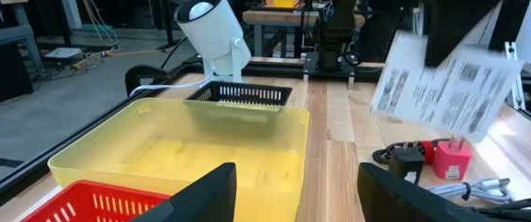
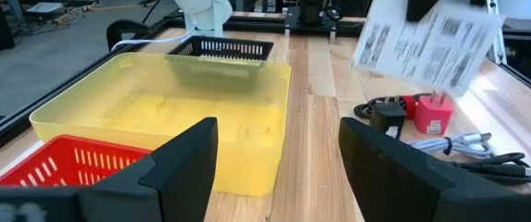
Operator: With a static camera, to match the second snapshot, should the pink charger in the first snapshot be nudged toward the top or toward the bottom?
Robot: toward the top
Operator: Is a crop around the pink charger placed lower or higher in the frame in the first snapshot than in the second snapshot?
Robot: lower
